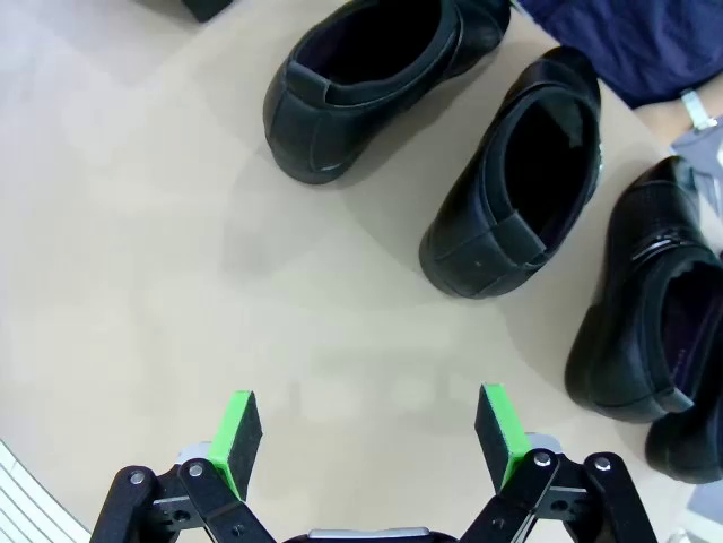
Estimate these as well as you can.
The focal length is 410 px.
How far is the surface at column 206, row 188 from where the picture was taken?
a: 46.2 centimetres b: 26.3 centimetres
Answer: b
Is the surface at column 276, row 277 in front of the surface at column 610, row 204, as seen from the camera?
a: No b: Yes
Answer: b
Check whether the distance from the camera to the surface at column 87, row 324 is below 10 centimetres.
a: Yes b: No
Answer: b
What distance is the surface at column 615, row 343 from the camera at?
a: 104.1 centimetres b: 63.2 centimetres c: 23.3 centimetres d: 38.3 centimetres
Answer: c
